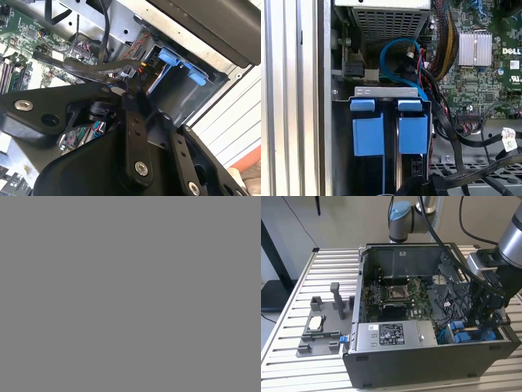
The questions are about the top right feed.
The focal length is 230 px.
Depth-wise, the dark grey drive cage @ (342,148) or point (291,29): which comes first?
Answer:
Closer: the dark grey drive cage @ (342,148)
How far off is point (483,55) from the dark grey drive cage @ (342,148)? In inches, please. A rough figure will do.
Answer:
I get 9 in.
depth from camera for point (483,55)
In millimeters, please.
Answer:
About 291 mm.
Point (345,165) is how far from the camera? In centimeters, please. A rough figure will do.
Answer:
Around 20 cm.
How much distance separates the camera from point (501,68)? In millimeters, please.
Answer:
Somewhere near 297 mm.
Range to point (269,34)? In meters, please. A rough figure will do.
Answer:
About 0.31 m.
